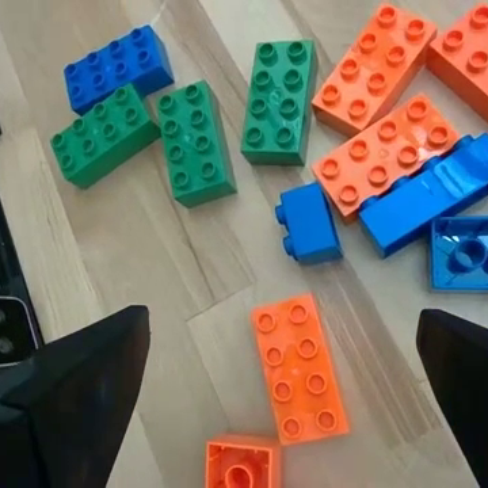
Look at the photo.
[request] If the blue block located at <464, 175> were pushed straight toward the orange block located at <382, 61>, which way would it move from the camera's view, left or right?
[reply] left
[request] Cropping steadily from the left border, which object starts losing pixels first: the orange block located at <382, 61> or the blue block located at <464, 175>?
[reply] the orange block
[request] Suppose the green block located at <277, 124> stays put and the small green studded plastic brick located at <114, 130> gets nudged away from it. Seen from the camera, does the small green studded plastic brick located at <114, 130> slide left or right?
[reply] left
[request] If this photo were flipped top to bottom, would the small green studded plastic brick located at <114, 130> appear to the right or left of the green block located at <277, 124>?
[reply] left
